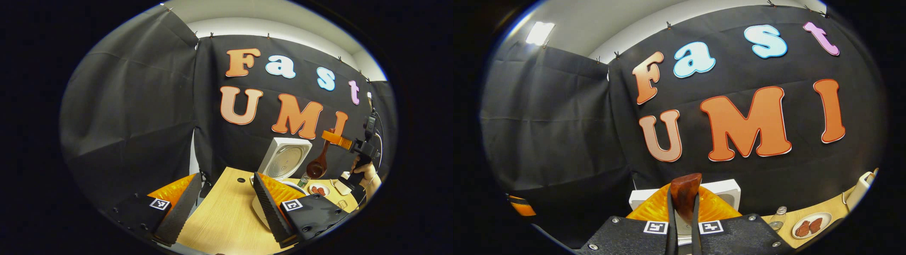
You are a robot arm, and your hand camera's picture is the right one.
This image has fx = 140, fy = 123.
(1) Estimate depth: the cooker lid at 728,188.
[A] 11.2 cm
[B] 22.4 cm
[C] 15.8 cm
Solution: B
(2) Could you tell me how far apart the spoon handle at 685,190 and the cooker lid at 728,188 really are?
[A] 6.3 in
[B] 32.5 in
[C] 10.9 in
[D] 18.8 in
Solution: A
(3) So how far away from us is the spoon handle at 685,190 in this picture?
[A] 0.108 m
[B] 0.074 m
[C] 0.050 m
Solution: A
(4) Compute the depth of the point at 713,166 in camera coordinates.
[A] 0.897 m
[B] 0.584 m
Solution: B
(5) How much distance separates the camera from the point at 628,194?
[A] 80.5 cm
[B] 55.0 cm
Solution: A
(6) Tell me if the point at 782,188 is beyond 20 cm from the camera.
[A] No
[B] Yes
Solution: B
